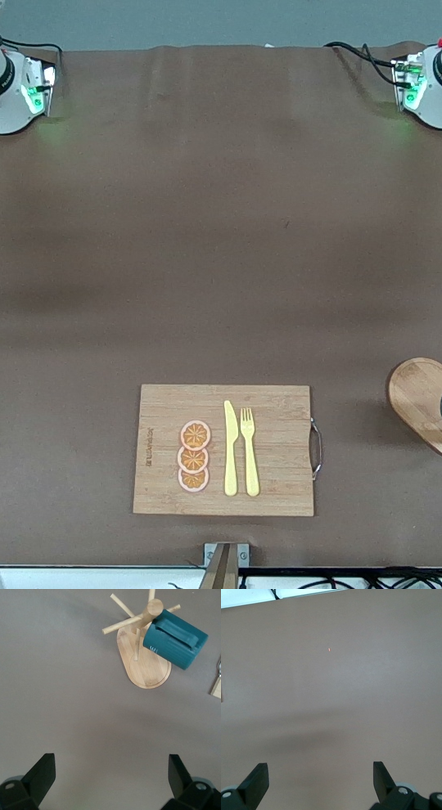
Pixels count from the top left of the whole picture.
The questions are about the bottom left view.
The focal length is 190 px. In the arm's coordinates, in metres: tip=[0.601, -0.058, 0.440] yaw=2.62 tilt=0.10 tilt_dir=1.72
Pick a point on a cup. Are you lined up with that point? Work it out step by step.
Cup: at (174, 643)
Spot straight below the gripper: (111, 689)
Offset right in the picture ≈ 0.111 m
Offset up in the picture ≈ 0.116 m
Picture right, in the arm's axes = (cos(yaw), sin(yaw)) = (cos(2.62), sin(2.62)) = (-0.867, 0.498)
Picture up, in the arm's axes = (-sin(yaw), cos(yaw)) = (-0.498, -0.867)
Move = offset right · picture right + offset up · picture up = 0.111 · (-0.867, 0.498) + 0.116 · (-0.498, -0.867) = (-0.154, -0.045) m
Target = tip + move = (0.601, -0.058) + (-0.154, -0.045) = (0.447, -0.103) m
Distance to move = √((-0.154)² + (-0.045)²) = 0.160 m
Lined up (within 0.02 m)? 0.160 ≥ 0.02, so no
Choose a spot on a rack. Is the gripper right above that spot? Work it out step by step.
Rack: at (147, 668)
Spot straight below the gripper: (111, 689)
Offset right in the picture ≈ 0.111 m
Offset up in the picture ≈ 0.062 m
Picture right, in the arm's axes = (cos(yaw), sin(yaw)) = (cos(2.62), sin(2.62)) = (-0.867, 0.498)
Picture up, in the arm's axes = (-sin(yaw), cos(yaw)) = (-0.498, -0.867)
Move = offset right · picture right + offset up · picture up = 0.111 · (-0.867, 0.498) + 0.062 · (-0.498, -0.867) = (-0.127, 0.002) m
Target = tip + move = (0.601, -0.058) + (-0.127, 0.002) = (0.474, -0.056) m
Distance to move = √((-0.127)² + 0.002²) = 0.127 m
Lined up (within 0.02 m)? 0.127 ≥ 0.02, so no
